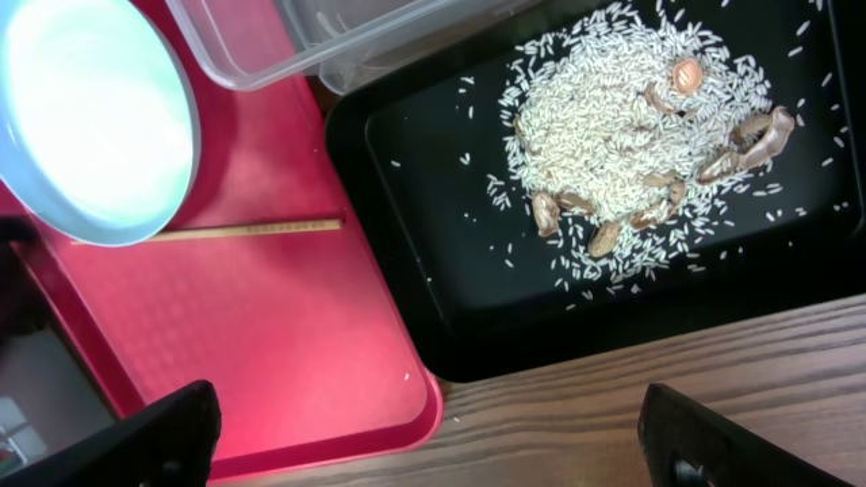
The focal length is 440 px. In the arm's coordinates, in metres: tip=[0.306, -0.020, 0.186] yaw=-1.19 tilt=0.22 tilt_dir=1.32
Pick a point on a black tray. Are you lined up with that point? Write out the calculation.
Black tray: at (491, 325)
Where the gripper would land: (486, 209)
Error right in the picture ≈ 0.008 m
Error up in the picture ≈ -0.081 m
Picture right, in the arm's axes = (cos(yaw), sin(yaw)) = (cos(-1.19), sin(-1.19)) = (0.372, -0.928)
Picture up, in the arm's axes = (-sin(yaw), cos(yaw)) = (0.928, 0.372)
Move = error right × picture right + error up × picture up = 0.008 × (0.372, -0.928) + (-0.081) × (0.928, 0.372) = (-0.072, -0.038) m
New position = tip + move = (0.306, -0.020) + (-0.072, -0.038) = (0.234, -0.058) m
Distance to move = √((-0.072)² + (-0.038)²) = 0.081 m
Lined up (within 0.02 m)? 0.081 ≥ 0.02, so no
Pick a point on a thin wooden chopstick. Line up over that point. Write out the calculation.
Thin wooden chopstick: at (314, 225)
Where the gripper would land: (486, 209)
Error right in the picture ≈ -0.118 m
Error up in the picture ≈ -0.016 m
Picture right, in the arm's axes = (cos(yaw), sin(yaw)) = (cos(-1.19), sin(-1.19)) = (0.372, -0.928)
Picture up, in the arm's axes = (-sin(yaw), cos(yaw)) = (0.928, 0.372)
Move = error right × picture right + error up × picture up = -0.118 × (0.372, -0.928) + (-0.016) × (0.928, 0.372) = (-0.059, 0.104) m
New position = tip + move = (0.306, -0.020) + (-0.059, 0.104) = (0.247, 0.084) m
Distance to move = √((-0.059)² + 0.104²) = 0.120 m
Lined up before the move (within 0.02 m)? 0.120 ≥ 0.02, so no
